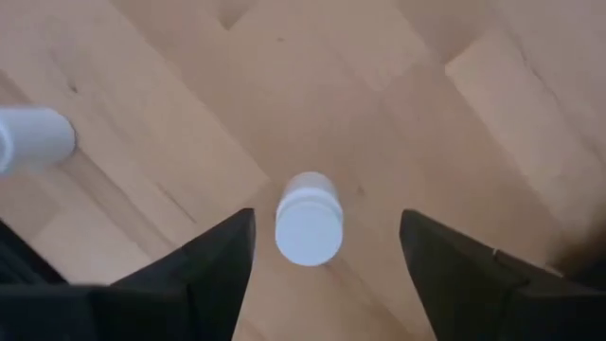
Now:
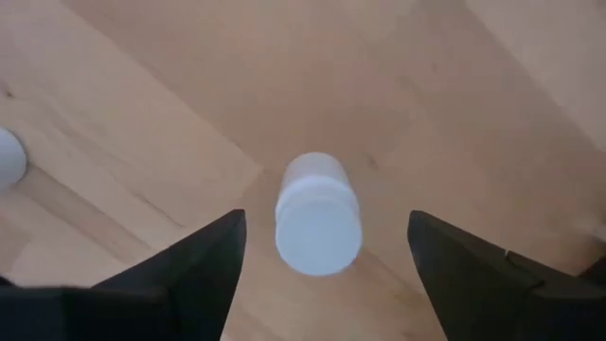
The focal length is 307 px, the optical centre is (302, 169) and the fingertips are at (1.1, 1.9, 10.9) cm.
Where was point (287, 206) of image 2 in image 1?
[288, 207]
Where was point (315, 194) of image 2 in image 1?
[312, 201]
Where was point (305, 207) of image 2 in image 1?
[302, 209]
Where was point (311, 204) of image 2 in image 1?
[307, 207]
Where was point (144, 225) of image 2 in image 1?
[163, 217]
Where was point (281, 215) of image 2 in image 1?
[283, 213]
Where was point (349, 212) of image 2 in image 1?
[335, 219]
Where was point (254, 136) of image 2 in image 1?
[266, 152]
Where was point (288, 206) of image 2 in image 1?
[288, 208]
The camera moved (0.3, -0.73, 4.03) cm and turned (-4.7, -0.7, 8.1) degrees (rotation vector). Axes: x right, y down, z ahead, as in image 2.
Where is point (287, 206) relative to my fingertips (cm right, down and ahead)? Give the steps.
Match in image 1: (288, 207)
Lens distortion: small
Corrected for the turn = (288, 207) rotated by (4.7, 0.7, -8.1) degrees = (296, 183)
Parallax in y = 183 - 206 = -23 px
Pixels from centre = 183 - 169 = 14 px
Depth = (focal length * move down - pixels from centre * move ahead) / parallax = (307 * (-0.73) - 14 * 4.03) / (-23) = (-224.11 - 56.42) / (-23) = -280.53 / (-23) = 12.2 cm
Right of the camera = (x - centre x) * depth / focal length = (287 - 302) * 12.2 / 307 = -0.6 cm
Down from the camera = (y - centre y) * depth / focal length = (206 - 169) * 12.2 / 307 = 1.5 cm
Offset = (right, down, depth) - fingertips = (-0.6, 1.5, 12.2) - (1.1, 1.9, 10.9) = (-1.7, -0.4, 1.3) cm
Would closing now pinch that exact spot? maybe
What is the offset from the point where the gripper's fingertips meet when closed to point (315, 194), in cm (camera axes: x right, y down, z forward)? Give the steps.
Match in image 1: (312, 201)
Lens distortion: small
Corrected for the turn = (312, 201) rotated by (4.7, 0.7, -8.1) degrees = (318, 174)
Parallax in y = 174 - 194 = -20 px
Pixels from centre = 174 - 169 = 5 px
Depth = (focal length * move down - pixels from centre * move ahead) / parallax = (307 * (-0.73) - 5 * 4.03) / (-20) = (-224.11 - 20.15) / (-20) = -244.26 / (-20) = 12.2 cm
Right of the camera = (x - centre x) * depth / focal length = (315 - 302) * 12.2 / 307 = 0.5 cm
Down from the camera = (y - centre y) * depth / focal length = (194 - 169) * 12.2 / 307 = 1.0 cm
Offset = (right, down, depth) - fingertips = (0.5, 1.0, 12.2) - (1.1, 1.9, 10.9) = (-0.6, -0.9, 1.3) cm
Would closing now pinch that exact spot? maybe
